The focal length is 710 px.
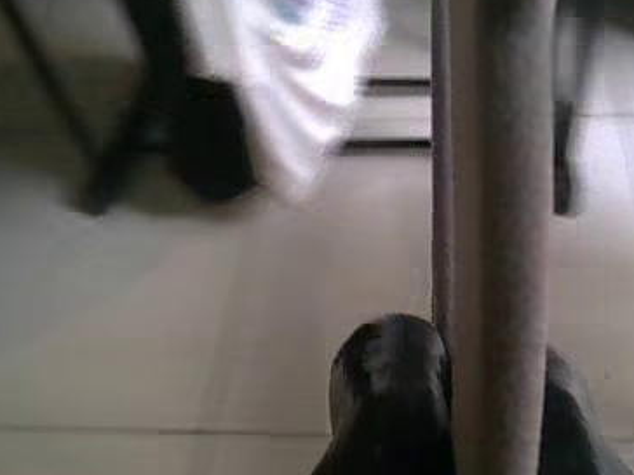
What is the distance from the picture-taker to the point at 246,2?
2.167ft

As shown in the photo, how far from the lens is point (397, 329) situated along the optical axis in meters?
0.086

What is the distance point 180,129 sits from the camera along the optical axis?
2.856 ft

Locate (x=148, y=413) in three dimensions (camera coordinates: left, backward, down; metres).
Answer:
(0.200, -0.841, 0.210)

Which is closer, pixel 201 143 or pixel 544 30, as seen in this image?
pixel 544 30

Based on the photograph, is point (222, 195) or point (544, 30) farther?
point (222, 195)

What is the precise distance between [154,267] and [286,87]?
0.331 metres

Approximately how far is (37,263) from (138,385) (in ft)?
0.880

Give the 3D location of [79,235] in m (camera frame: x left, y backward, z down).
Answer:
(0.339, -1.040, -0.001)

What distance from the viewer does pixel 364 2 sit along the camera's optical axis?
949 mm

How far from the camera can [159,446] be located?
32.10 inches

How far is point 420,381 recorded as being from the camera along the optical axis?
7.2 cm

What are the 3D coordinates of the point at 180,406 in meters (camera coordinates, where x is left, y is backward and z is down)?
(0.163, -0.839, 0.202)

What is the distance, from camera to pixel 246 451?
2.601 feet

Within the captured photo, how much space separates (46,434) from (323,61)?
21.77 inches

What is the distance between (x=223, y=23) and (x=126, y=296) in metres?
0.453

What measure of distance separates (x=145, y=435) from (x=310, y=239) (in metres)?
0.333

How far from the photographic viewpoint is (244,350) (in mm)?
868

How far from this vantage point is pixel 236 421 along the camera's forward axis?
81.5cm

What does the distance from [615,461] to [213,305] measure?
0.872m
